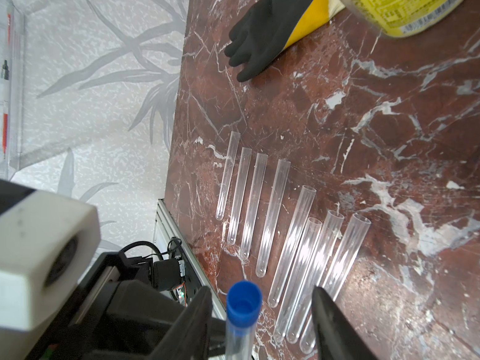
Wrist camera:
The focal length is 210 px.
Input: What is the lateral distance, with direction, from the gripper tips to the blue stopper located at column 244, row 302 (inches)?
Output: 0.3 inches left
